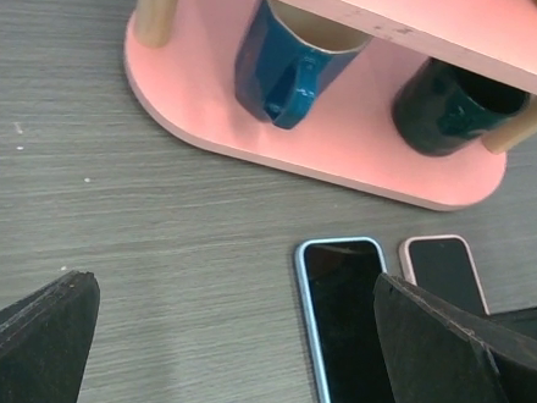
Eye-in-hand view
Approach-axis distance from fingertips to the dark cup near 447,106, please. 24.8 cm
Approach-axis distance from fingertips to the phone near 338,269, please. 14.9 cm
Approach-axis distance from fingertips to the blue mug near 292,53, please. 20.7 cm
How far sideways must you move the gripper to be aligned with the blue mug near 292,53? Right 3.5 cm
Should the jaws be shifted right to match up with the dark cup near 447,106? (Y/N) Y
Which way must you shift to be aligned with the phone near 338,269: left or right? Right
